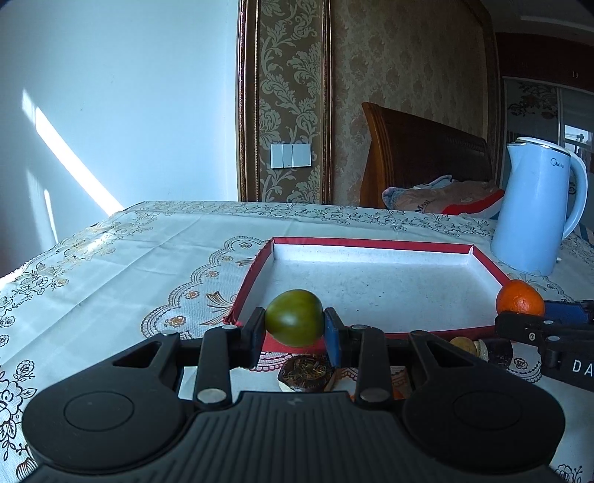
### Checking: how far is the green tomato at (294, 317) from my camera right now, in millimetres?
140 mm.

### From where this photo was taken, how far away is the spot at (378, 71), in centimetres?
118.2 cm.

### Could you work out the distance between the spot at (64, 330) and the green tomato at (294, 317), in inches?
11.2 in.

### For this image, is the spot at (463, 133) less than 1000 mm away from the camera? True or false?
False.

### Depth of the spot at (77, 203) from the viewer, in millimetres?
709 mm.

